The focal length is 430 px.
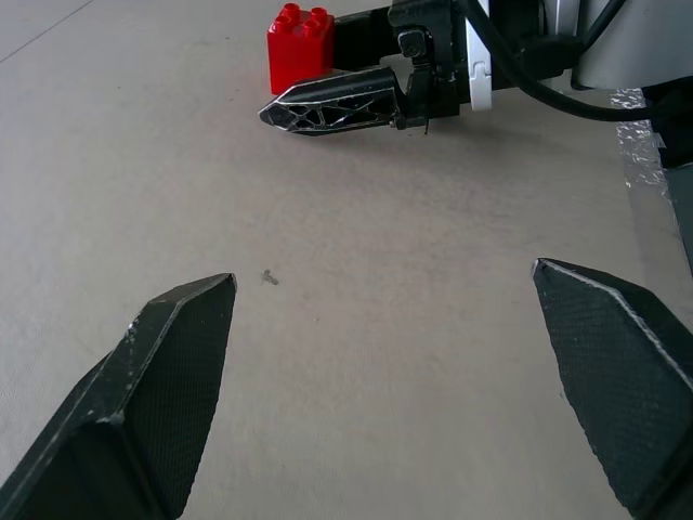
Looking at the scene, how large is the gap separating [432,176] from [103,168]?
0.167 meters

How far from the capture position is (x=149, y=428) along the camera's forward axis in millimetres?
62

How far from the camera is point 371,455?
135 mm

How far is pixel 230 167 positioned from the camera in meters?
0.216

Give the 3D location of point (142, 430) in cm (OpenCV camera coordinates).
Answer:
(-2.9, 2.4, 6.0)

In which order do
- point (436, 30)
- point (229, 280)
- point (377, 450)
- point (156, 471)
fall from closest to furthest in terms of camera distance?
point (156, 471) → point (229, 280) → point (377, 450) → point (436, 30)

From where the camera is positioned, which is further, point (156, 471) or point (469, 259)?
point (469, 259)

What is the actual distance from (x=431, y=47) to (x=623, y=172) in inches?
4.63

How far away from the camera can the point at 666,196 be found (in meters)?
0.206

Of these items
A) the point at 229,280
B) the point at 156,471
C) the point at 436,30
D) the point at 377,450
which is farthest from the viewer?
the point at 436,30

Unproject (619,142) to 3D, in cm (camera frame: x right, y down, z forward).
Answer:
(14.9, -6.5, 23.0)

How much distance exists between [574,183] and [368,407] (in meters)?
0.154

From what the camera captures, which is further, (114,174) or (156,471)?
(114,174)

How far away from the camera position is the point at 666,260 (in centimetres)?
18.3

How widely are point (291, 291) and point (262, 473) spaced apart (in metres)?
0.068

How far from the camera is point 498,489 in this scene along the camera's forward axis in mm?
126

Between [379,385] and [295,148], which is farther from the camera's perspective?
[295,148]

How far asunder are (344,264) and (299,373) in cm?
5.2

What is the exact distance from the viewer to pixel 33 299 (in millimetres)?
169

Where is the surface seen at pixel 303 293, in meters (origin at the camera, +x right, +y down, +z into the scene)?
(-0.017, 0.013, 0.174)

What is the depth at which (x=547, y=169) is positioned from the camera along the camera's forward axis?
218mm

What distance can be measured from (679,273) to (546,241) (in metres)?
0.055

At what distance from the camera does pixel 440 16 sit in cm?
18.0
